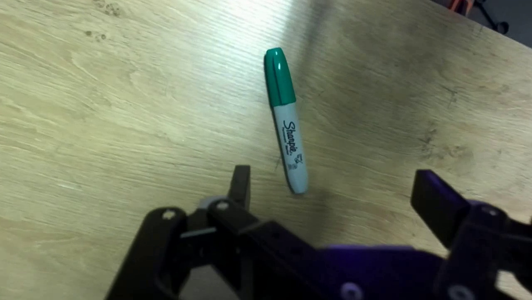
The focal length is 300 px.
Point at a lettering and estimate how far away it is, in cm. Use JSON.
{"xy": [290, 137], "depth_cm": 29.2}
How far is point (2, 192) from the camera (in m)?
0.276
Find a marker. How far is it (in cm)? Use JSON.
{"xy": [286, 120], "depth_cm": 29.0}
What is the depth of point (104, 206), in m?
0.291
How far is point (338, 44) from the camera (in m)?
0.299
